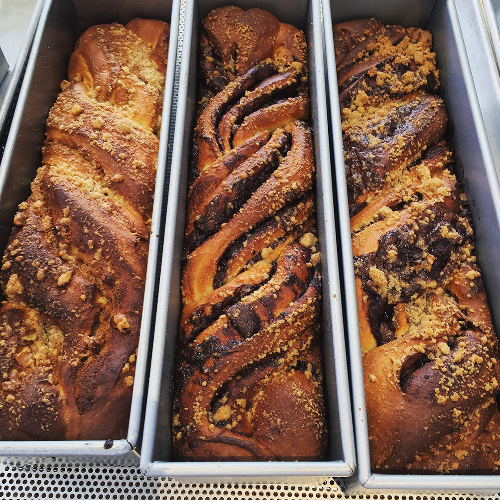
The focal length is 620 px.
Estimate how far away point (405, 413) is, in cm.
36.5
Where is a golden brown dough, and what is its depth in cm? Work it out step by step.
Location: (250, 252)
Edge pixels: (250, 458), (254, 10)
Apparent size = √((254 − 250)² + (458 − 10)²) = 448 px
Physical size ≈ 29.0 cm
Depth = focal length × physical size ÷ apparent size = 620 × 29.0 ÷ 448 = 40.1 cm
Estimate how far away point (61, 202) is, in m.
0.405
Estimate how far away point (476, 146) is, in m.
0.420
